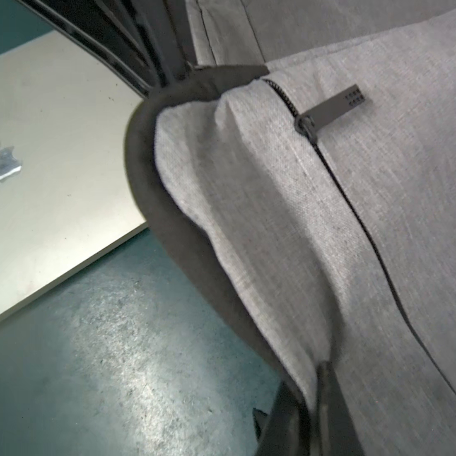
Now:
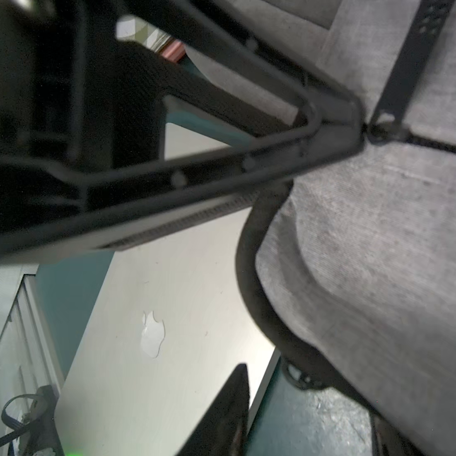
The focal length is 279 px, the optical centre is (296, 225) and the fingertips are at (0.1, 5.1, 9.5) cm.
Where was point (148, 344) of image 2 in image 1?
out of view
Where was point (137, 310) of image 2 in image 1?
out of view
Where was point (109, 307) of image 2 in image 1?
out of view
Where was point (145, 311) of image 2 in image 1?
[2, 142]
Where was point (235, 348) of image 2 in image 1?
[92, 218]
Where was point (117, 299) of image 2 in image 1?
out of view
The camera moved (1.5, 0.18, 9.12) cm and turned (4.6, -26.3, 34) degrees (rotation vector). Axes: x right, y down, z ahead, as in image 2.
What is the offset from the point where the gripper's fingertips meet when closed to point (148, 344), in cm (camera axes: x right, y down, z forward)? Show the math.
Same point in image 1: out of view, so can't triangulate
Depth by eye ~ 23.5 cm
Right of the camera ~ -12.5 cm
Down from the camera ~ 9.4 cm
From the fingertips = (right, down, depth) - fingertips = (-12.5, 9.4, 23.5) - (0.1, 5.1, 9.5) = (-12.6, 4.3, 14.0) cm
Is that point where the fingertips would close? no
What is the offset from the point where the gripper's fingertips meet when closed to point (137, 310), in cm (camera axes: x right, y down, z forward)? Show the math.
Same point in image 1: out of view, so can't triangulate
Depth by eye ~ 25.5 cm
Right of the camera ~ -14.6 cm
Down from the camera ~ 7.3 cm
From the fingertips = (right, down, depth) - fingertips = (-14.6, 7.3, 25.5) - (0.1, 5.1, 9.5) = (-14.7, 2.2, 16.0) cm
Is that point where the fingertips would close? no
